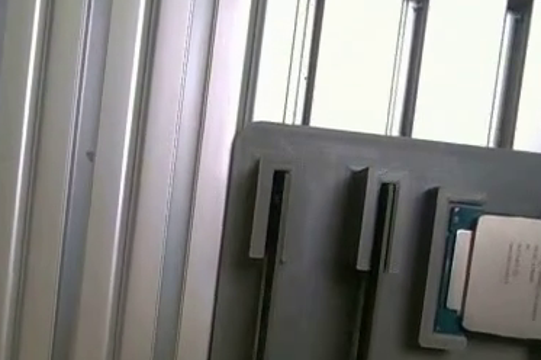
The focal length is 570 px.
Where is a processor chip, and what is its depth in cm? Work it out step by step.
Pixel: (519, 289)
Edges: (511, 336), (531, 220)
Span in the image = √((531 − 511)² + (336 − 220)²) = 118 px
Physical span ≈ 4.2 cm
Depth = focal length × physical span / span in the image = 570 × 4.2 / 118 = 20.3 cm
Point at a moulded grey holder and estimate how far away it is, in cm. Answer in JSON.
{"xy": [332, 256], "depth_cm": 21.5}
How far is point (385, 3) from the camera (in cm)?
21.9
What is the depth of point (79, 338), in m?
0.226
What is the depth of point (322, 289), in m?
0.216
